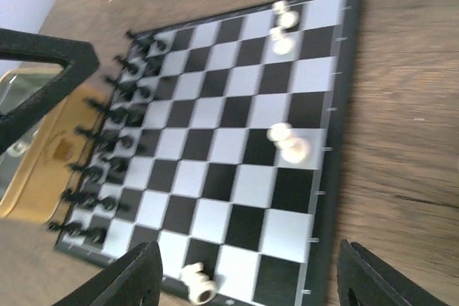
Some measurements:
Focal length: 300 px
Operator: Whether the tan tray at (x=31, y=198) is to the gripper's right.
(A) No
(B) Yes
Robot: (A)
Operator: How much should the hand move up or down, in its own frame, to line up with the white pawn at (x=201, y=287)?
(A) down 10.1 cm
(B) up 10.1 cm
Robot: (A)
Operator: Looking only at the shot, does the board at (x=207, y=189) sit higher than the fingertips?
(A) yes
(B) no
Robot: (A)
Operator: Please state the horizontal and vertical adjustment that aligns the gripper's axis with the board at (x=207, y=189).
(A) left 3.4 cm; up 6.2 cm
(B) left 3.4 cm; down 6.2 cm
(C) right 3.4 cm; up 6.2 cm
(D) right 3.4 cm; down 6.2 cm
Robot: (B)
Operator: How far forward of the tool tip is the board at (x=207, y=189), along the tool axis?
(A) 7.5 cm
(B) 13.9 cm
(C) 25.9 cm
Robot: (B)
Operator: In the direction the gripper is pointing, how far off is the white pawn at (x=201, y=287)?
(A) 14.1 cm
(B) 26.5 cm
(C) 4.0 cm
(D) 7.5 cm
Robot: (D)
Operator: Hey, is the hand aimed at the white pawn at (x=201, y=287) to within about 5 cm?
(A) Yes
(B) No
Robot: (B)
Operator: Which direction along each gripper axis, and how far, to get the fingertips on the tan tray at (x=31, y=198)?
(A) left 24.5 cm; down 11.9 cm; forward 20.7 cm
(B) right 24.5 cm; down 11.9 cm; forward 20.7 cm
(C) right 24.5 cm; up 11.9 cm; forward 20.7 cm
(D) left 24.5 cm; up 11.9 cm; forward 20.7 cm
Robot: (A)
